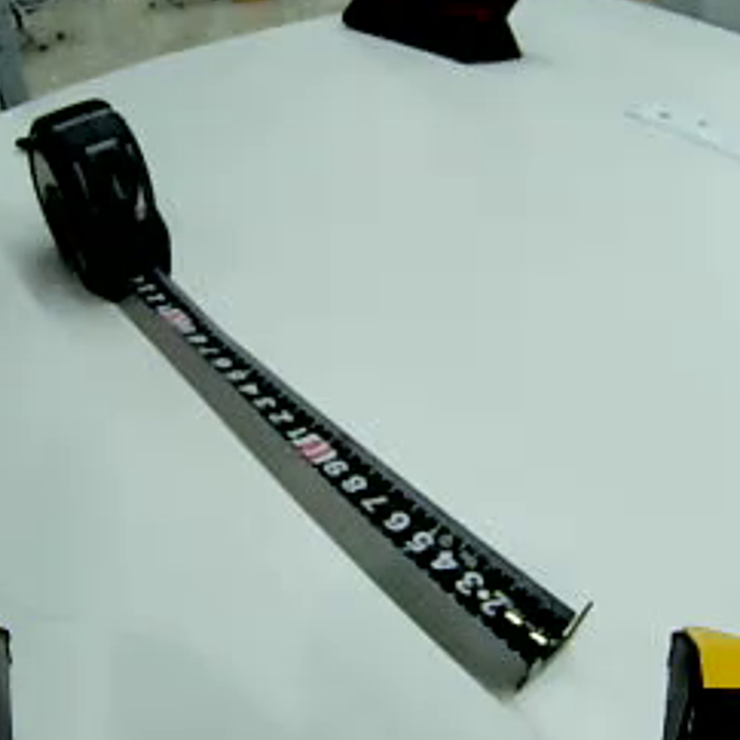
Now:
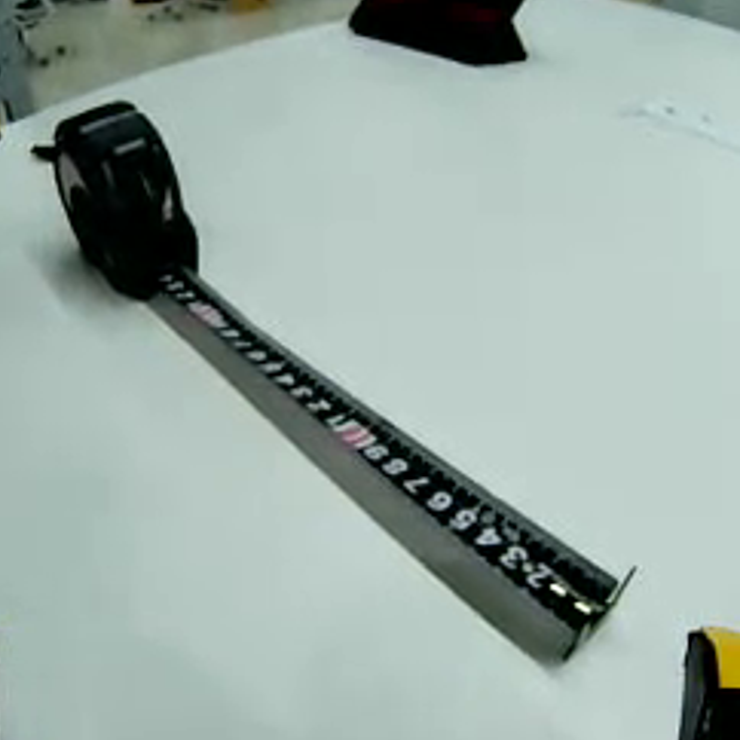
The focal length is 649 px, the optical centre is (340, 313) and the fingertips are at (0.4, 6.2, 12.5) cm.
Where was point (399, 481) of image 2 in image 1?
[356, 499]
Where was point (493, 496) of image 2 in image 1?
[452, 519]
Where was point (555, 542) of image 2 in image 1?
[512, 570]
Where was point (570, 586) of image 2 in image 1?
[525, 616]
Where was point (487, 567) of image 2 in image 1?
[442, 593]
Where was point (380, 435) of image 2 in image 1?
[341, 450]
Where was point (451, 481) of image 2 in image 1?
[410, 501]
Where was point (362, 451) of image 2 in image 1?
[321, 466]
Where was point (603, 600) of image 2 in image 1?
[559, 632]
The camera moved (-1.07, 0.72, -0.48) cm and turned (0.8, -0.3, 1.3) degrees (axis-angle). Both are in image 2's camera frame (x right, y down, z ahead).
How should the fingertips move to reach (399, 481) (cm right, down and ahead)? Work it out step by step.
Match in image 1: (356, 499)
Lens distortion: small
With the camera's turn undone = (356, 499) rotated by (-0.8, 0.3, -1.3) degrees = (364, 508)
Disparity in x = 364 - 399 = -35 px
Pixels from centre = 364 - 340 = 24 px
Depth = (focal length × move right - pixels from centre × move ahead) / disparity = (649 × (-1.07) - 24 × (-0.48)) / (-35) = (-694.43 - (-11.52)) / (-35) = -682.91 / (-35) = 19.5 cm
Right of the camera ≈ 1.8 cm
Down from the camera ≈ 5.2 cm
Offset = (right, down, depth) - fingertips = (1.8, 5.2, 19.5) - (0.4, 6.2, 12.5) = (1.4, -1.0, 7.0) cm
Between the fingers? no
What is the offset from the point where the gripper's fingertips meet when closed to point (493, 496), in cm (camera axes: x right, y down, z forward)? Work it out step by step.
Match in image 1: (452, 519)
Lens distortion: too large to triangulate
Depth by eye ≈ 19.4 cm
Right of the camera ≈ 4.8 cm
Down from the camera ≈ 5.8 cm
Offset = (right, down, depth) - fingertips = (4.8, 5.8, 19.4) - (0.4, 6.2, 12.5) = (4.4, -0.4, 6.9) cm
Between the fingers? no
